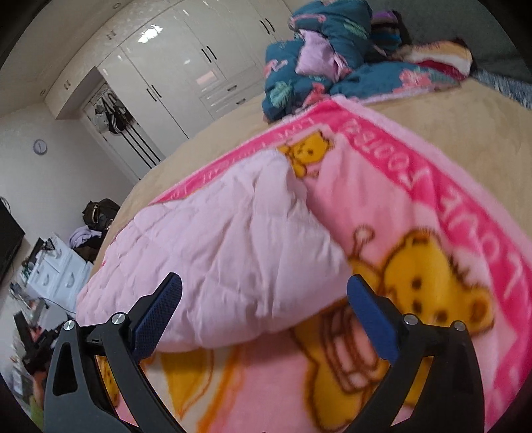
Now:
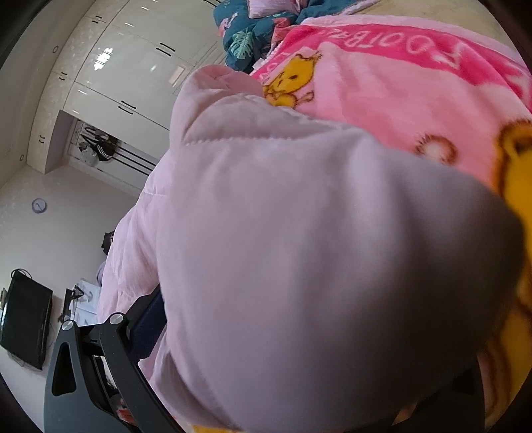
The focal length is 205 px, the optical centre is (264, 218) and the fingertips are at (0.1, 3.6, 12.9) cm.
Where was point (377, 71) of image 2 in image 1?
[361, 174]
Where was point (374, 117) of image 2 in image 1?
[343, 207]
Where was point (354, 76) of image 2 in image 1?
[347, 172]
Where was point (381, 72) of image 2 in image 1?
[363, 176]
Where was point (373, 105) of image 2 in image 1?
[347, 199]
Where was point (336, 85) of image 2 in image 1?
[334, 176]
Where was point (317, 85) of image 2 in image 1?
[322, 170]
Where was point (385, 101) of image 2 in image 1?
[354, 199]
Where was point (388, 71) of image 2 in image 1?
[367, 178]
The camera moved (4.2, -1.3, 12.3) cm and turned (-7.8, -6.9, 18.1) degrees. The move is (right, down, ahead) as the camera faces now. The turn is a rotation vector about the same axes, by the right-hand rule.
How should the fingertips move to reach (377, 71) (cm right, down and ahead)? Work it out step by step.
Same point in image 1: (361, 174)
Lens distortion: too large to triangulate
Estimated depth ≈ 13.5 cm
Right of the camera ≈ 10.8 cm
Down from the camera ≈ -14.2 cm
From the fingertips = (right, down, depth) - fingertips = (10.8, -14.2, 13.5) - (0.1, 3.6, 12.9) = (10.7, -17.8, 0.6) cm
Between the fingers? no
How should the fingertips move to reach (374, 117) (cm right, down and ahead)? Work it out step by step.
Same point in image 1: (343, 207)
Lens distortion: too large to triangulate
Estimated depth ≈ 12.3 cm
Right of the camera ≈ 8.2 cm
Down from the camera ≈ -7.6 cm
From the fingertips = (right, down, depth) - fingertips = (8.2, -7.6, 12.3) - (0.1, 3.6, 12.9) = (8.1, -11.2, -0.6) cm
Between the fingers? no
